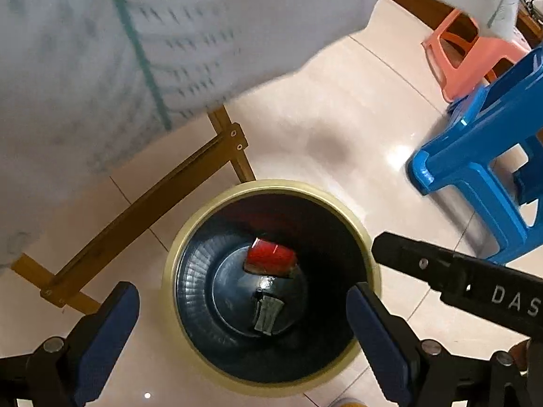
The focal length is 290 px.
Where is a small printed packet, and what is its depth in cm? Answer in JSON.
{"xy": [267, 314], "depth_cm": 45.5}
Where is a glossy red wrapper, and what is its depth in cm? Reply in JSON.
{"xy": [270, 256], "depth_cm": 47.7}
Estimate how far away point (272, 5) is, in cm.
7.0
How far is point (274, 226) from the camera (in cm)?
43.4
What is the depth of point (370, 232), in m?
0.552
